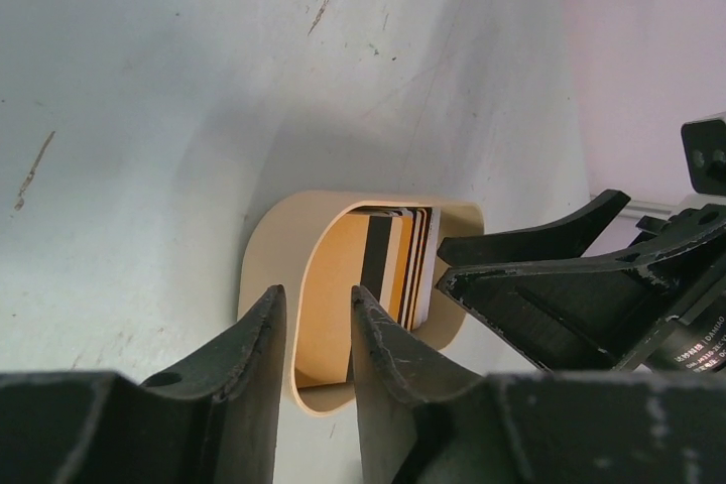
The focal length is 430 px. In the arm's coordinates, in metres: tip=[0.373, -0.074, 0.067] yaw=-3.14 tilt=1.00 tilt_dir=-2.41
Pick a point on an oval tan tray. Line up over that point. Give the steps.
Oval tan tray: pixel (291, 229)
Where the gripper would land: (214, 259)
Gap right in the picture ≈ 0.017 m
Gap up in the picture ≈ 0.015 m
Picture right, in the arm's axes = (cos(yaw), sin(yaw)) = (cos(-3.14), sin(-3.14)) = (-1.000, -0.002)
Picture up, in the arm's axes = (-sin(yaw), cos(yaw)) = (0.002, -1.000)
Move = gap right × picture right + gap up × picture up = 0.017 × (-1.000, -0.002) + 0.015 × (0.002, -1.000) = (-0.017, -0.015) m
Target = tip + move = (0.373, -0.074) + (-0.017, -0.015) = (0.356, -0.089) m
Length of the move = √((-0.017)² + (-0.015)²) = 0.023 m
Lined up to begin with (within 0.02 m)? 0.023 ≥ 0.02, so no
